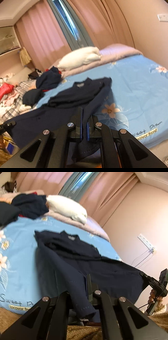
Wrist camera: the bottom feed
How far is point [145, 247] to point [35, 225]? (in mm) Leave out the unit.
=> 1507
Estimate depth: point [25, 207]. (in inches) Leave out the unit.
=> 17.4
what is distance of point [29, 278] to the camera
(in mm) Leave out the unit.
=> 248
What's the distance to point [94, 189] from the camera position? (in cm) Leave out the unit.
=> 116.5
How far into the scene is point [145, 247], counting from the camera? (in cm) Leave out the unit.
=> 103.4
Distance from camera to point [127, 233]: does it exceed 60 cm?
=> yes
